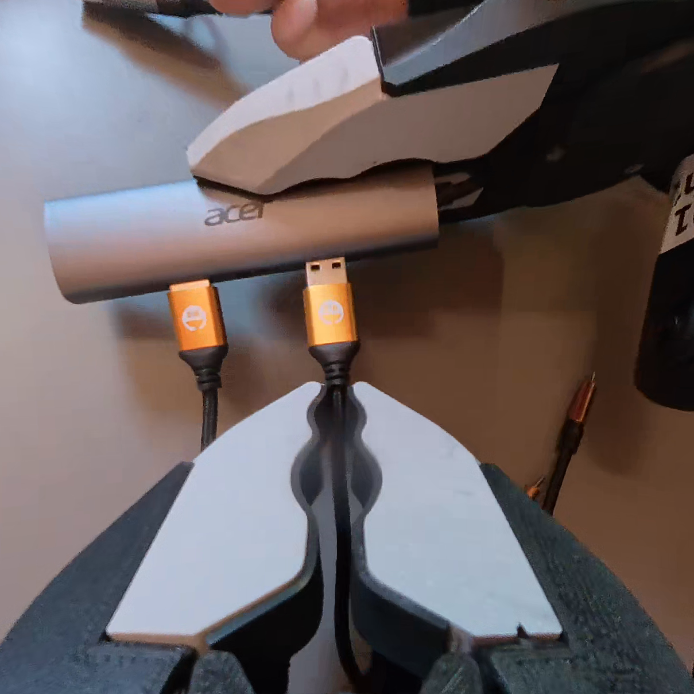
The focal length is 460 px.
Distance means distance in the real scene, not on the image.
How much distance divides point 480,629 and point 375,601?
1.5 cm

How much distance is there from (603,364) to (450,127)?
0.146m

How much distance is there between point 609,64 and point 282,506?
12.2cm

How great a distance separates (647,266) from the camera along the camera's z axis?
9.39 inches

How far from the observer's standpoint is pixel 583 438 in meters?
0.207

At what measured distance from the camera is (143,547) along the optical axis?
0.234 ft

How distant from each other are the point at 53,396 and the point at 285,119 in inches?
4.36

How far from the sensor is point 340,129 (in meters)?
0.119

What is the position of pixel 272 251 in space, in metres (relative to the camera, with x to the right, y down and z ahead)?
(-0.022, -0.025, 0.137)

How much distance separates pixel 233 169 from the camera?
13.0 cm

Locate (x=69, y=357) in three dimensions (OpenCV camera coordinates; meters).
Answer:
(-0.092, 0.005, 0.153)

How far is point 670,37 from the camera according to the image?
114 millimetres

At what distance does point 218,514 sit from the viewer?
0.258ft

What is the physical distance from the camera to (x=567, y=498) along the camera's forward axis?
0.197 metres

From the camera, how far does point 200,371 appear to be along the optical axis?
0.138 metres

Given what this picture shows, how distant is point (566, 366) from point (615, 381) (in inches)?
1.10

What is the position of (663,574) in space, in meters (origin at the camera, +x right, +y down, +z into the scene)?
(0.147, 0.107, 0.203)
